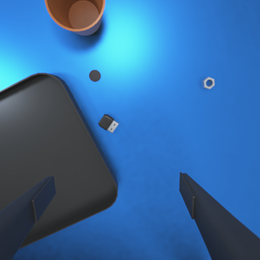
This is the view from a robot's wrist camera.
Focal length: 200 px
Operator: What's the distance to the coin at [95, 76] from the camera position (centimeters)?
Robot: 37.3 cm.
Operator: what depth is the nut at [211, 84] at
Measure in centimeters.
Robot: 38.4 cm.
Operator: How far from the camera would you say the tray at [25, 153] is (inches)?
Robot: 15.5 in.
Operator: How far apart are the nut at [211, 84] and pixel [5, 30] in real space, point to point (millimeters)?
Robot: 382 mm.
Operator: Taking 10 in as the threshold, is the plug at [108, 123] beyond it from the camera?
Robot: Yes.
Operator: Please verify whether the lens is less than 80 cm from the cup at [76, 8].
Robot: Yes.
